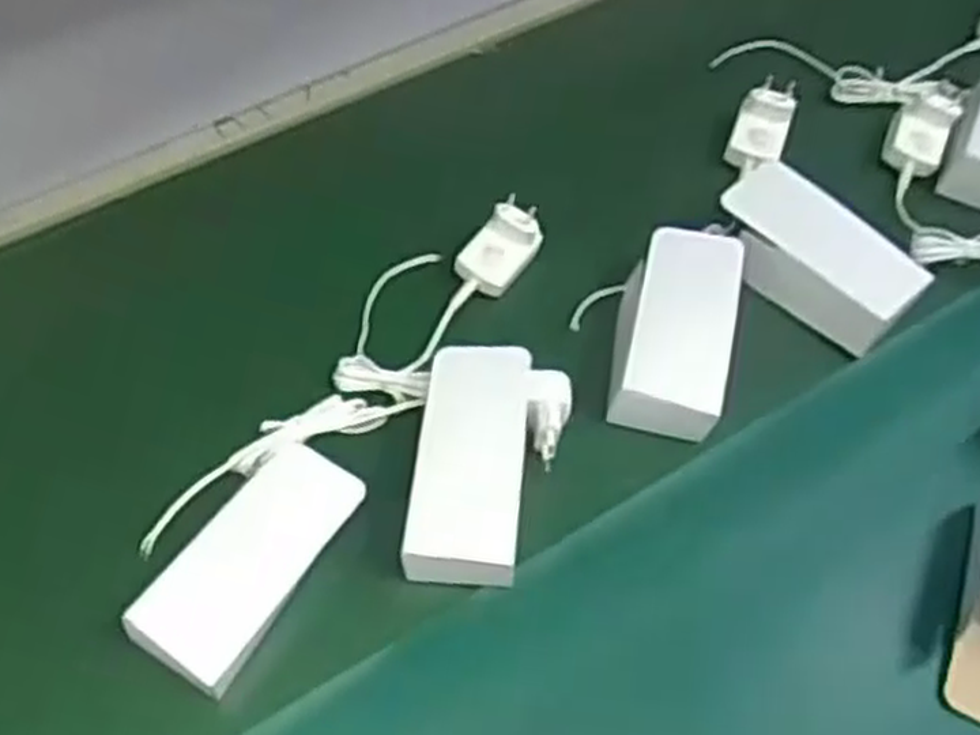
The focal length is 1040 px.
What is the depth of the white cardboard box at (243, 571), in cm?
60.7
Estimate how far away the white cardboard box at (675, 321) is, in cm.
71.2
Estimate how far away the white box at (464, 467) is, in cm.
64.6
